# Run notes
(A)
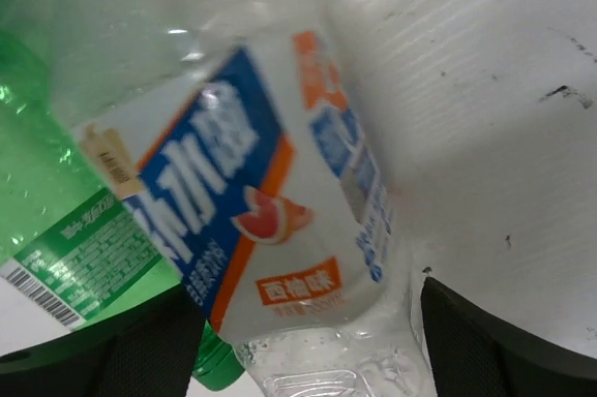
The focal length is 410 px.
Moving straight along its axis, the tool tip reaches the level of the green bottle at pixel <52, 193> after one centimetre.
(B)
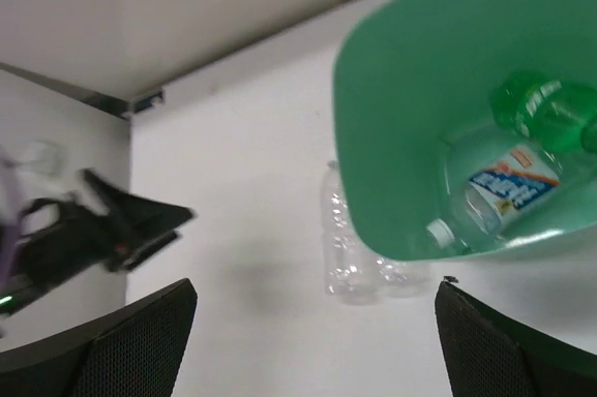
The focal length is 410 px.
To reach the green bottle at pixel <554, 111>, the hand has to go right.
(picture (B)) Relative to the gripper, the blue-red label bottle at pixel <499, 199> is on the right.
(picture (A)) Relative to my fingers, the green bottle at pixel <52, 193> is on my left.
